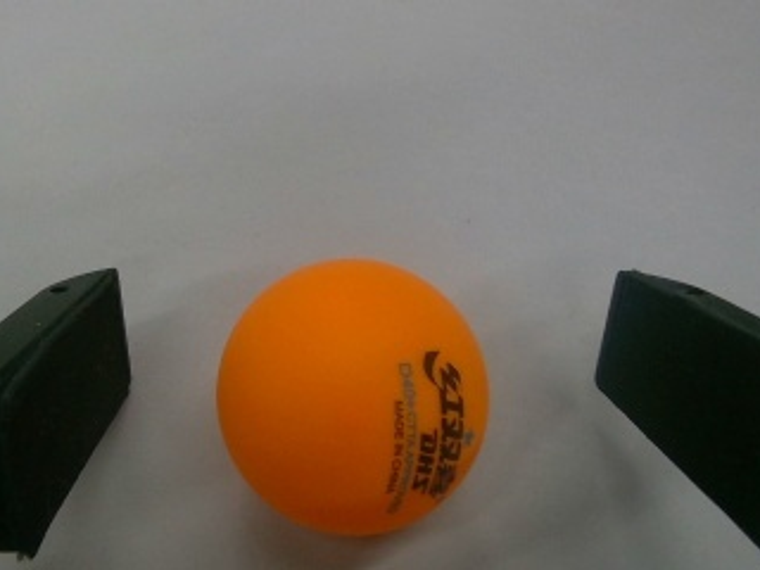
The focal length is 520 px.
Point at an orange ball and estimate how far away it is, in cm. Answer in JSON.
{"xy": [352, 376], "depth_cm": 6.2}
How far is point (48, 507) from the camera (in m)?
0.066
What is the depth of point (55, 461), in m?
0.067
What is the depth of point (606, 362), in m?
0.088
